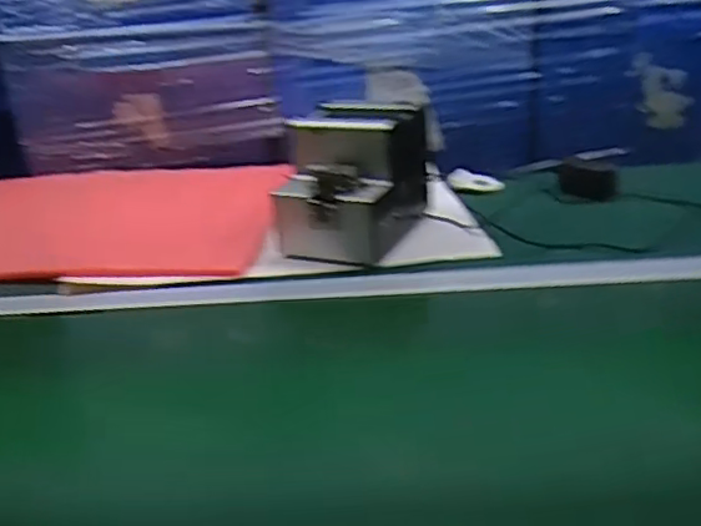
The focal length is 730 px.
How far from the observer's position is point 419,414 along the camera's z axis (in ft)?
3.97

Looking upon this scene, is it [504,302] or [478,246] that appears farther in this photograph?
[504,302]

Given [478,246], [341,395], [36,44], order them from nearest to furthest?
[478,246] < [36,44] < [341,395]

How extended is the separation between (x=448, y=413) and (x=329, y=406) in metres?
0.20

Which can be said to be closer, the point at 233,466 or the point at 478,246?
the point at 478,246

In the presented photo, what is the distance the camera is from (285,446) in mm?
1208

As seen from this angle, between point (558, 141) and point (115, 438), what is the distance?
0.86 meters

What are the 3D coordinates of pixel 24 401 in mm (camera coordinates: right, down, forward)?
(-505, 215, 1130)

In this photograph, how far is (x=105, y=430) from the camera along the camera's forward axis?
3.742 feet

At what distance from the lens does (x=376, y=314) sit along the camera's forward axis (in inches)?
48.02

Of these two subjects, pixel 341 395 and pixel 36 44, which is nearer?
pixel 36 44

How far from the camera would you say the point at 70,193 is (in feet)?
3.67

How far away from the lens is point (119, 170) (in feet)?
3.84

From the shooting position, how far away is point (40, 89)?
43.92 inches

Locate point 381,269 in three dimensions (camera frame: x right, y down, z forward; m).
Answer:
(0.034, 0.008, 0.809)

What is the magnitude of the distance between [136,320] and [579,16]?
83.4cm

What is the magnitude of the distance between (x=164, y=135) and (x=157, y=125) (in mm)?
18

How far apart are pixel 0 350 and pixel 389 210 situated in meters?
0.67

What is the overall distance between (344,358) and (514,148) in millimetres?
450

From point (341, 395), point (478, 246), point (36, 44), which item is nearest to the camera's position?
point (478, 246)

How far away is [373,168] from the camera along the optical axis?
0.82 meters

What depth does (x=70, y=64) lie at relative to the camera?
1.11m

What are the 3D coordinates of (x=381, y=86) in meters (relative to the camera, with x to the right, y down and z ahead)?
(0.049, -0.280, 1.159)
